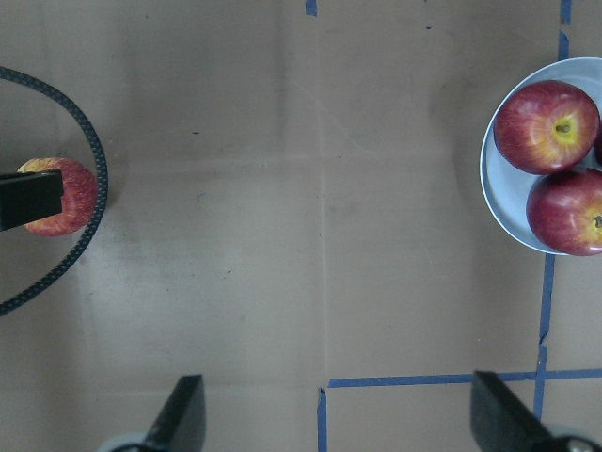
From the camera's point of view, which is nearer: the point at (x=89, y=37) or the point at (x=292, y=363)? the point at (x=89, y=37)
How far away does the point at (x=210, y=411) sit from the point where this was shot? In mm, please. approximately 476 millimetres
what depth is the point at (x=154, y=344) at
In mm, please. approximately 460 millimetres
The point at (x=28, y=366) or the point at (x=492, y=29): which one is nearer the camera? the point at (x=492, y=29)
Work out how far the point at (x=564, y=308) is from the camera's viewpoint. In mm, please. approximately 455 millimetres
